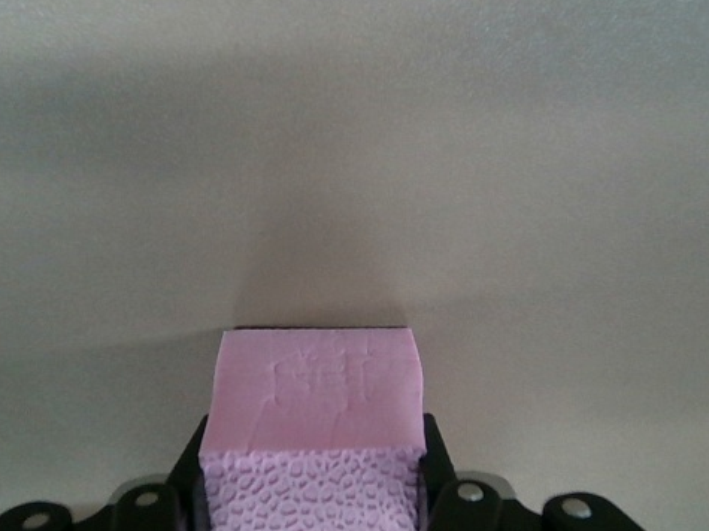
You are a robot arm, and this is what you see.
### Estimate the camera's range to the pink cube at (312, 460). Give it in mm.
The pink cube at (312, 460) sits about 135mm away.

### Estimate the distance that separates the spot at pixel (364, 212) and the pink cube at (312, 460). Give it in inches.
Estimated: 2.8in.

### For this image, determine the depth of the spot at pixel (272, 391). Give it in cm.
Approximately 15.2cm.

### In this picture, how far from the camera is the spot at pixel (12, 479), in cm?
21.3cm, roughly.

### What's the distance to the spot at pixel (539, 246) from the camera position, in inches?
The camera is 7.0in from the spot at pixel (539, 246).

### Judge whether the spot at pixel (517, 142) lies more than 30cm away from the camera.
No.

